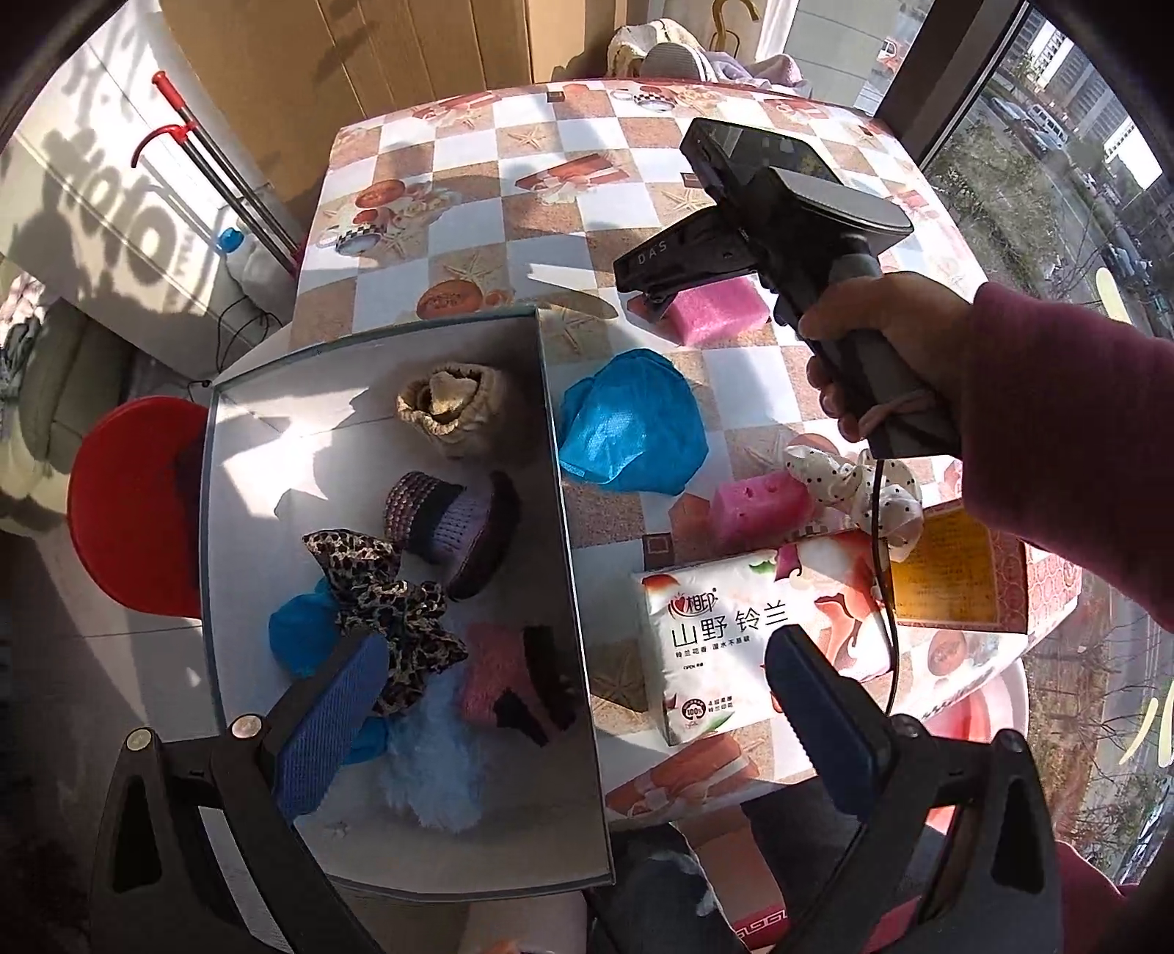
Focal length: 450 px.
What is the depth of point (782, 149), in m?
0.173
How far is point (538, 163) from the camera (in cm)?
34.6
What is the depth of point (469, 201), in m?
0.336
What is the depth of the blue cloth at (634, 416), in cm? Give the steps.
True size ≈ 8.5 cm
Opposite edges: (631, 491), (638, 349)
Size in pixels = √((638 − 631)² + (491 − 349)²) = 142 px
Depth = focal length × true size / size in pixels = 450 × 8.5 / 142 = 26.9 cm
